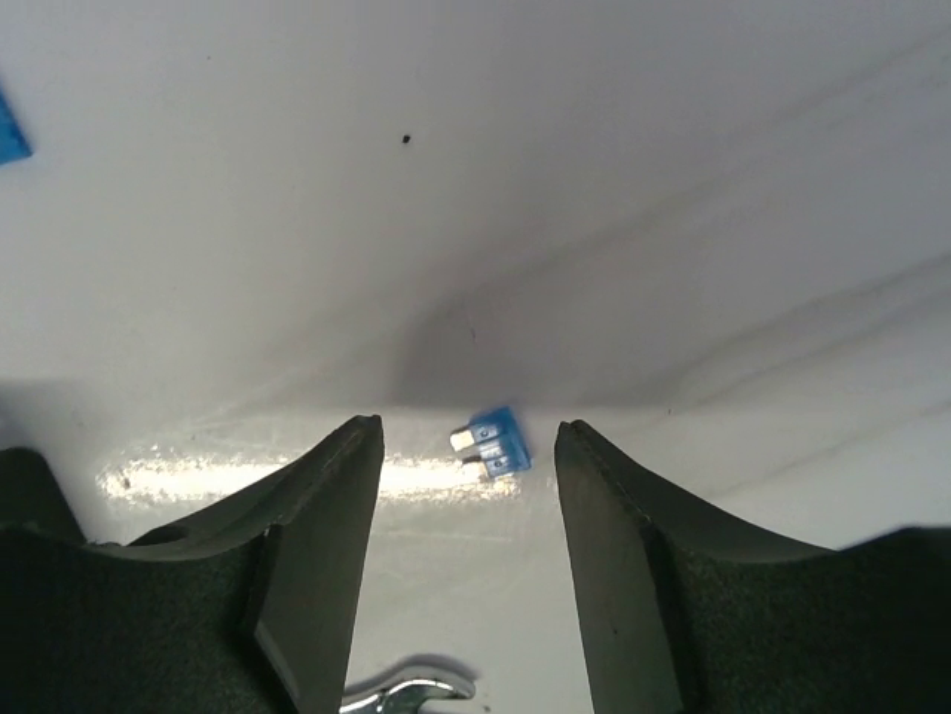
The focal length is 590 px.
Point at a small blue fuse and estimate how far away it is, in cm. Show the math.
Location: (494, 432)
Opposite edges: (478, 414), (498, 475)
Size in pixels = sqrt((498 - 478)^2 + (475 - 414)^2) = 64 px
True size ≈ 1.9 cm
Distance = focal length * true size / size in pixels = 590 * 1.9 / 64 = 17.5 cm
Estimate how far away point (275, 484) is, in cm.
9.6
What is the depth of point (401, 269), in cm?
15.0
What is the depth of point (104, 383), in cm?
15.8
